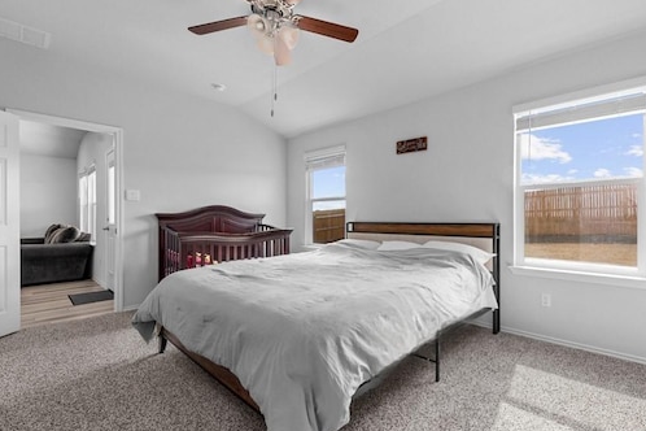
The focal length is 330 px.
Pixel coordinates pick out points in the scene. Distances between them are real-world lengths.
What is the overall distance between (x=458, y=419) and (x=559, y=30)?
109 inches

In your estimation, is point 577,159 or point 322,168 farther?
point 322,168

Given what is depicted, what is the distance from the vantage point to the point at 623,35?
87.4 inches

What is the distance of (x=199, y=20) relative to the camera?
2.74 metres

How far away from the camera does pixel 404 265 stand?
2723 mm

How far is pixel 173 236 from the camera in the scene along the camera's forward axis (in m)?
3.89

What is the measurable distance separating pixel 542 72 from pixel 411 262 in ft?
6.65

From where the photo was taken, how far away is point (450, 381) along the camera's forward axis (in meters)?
2.14

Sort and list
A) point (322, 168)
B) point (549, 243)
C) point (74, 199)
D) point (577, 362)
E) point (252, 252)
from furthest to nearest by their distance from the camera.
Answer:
point (74, 199), point (322, 168), point (252, 252), point (549, 243), point (577, 362)

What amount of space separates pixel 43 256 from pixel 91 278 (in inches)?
30.3

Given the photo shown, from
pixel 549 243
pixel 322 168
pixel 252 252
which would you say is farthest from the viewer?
pixel 322 168

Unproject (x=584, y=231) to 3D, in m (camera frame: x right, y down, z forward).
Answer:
(2.21, 0.13, 2.59)

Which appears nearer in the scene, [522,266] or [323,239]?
[522,266]

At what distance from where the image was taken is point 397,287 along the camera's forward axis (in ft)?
6.49

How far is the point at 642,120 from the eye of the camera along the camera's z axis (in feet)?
7.34

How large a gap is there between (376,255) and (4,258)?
11.1ft

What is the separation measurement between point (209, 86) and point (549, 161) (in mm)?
3866

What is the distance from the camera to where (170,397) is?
207 centimetres

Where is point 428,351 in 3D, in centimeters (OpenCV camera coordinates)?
(87, 109, 262)

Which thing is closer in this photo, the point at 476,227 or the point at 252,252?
the point at 476,227

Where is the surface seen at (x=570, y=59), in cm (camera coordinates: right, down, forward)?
(206, -130, 251)

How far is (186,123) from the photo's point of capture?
14.5ft

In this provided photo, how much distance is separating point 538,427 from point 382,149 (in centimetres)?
313
